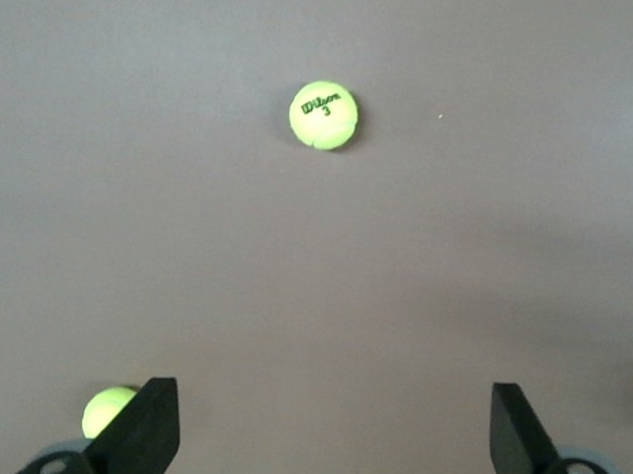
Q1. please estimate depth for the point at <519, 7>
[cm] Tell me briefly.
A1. Around 52.6 centimetres.

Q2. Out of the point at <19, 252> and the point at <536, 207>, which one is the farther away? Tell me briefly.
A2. The farther one is the point at <19, 252>.

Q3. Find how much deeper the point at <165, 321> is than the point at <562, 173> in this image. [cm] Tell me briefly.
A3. Approximately 9.8 centimetres.

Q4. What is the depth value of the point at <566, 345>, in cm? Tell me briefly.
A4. 58.4 centimetres or so.

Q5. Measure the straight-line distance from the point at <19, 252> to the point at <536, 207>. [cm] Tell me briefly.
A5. Straight line: 59.8 centimetres.

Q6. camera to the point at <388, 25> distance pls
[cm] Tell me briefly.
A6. About 55.0 centimetres.

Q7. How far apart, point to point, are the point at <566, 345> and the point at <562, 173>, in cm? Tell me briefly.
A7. Somewhere around 19.7 centimetres.

